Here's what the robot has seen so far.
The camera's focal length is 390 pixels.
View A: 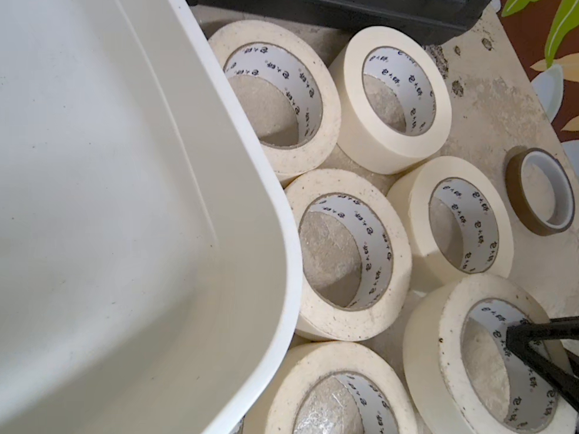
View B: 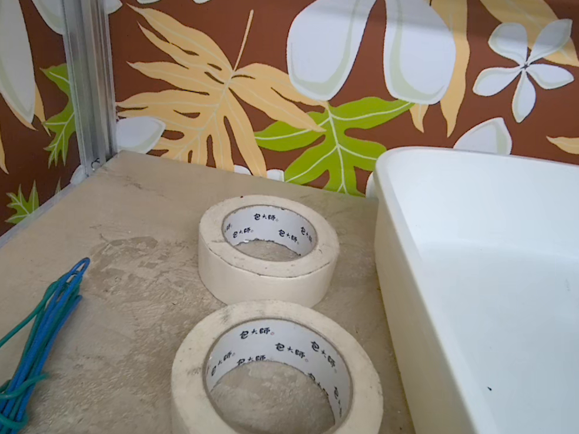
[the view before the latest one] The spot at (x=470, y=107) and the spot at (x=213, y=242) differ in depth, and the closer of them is the spot at (x=213, y=242).
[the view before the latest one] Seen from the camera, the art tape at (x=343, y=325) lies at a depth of 26.4 cm.
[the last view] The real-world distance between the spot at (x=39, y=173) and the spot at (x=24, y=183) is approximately 2.6 cm.
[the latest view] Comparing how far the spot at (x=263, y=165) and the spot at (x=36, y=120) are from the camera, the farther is the spot at (x=263, y=165).
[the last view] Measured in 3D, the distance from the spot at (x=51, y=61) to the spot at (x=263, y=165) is 26.4 cm.
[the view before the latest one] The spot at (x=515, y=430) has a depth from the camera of 24.1 cm.
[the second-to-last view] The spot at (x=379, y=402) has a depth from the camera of 26.9 cm.
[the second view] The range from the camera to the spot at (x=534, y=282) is 37.8 cm.
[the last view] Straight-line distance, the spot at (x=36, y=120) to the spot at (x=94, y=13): 13.2 cm.
